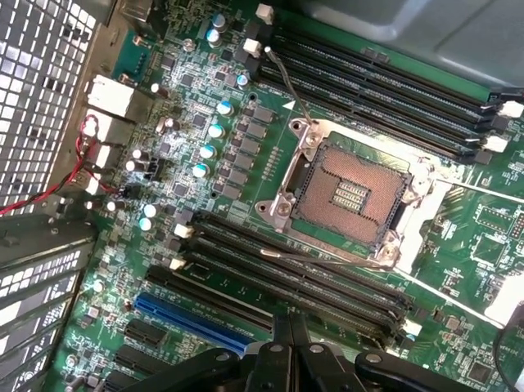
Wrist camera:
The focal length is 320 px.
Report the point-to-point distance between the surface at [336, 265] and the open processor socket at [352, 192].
1.9 inches

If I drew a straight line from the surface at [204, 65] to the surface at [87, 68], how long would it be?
2.7 inches

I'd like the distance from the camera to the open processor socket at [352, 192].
8.0 inches

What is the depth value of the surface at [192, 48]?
8.0 inches

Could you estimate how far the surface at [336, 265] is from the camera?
8.0 inches

